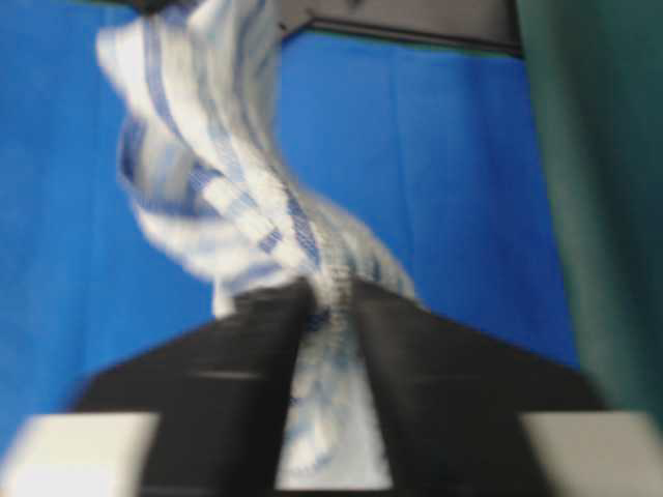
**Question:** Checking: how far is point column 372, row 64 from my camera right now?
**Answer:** Maybe 61.9 cm.

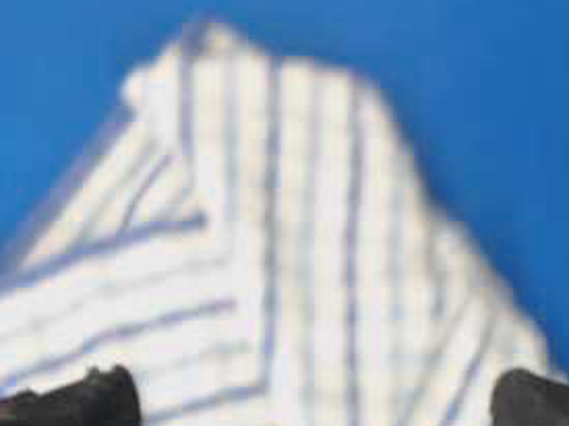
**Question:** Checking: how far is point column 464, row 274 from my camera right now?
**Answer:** Maybe 40.3 cm.

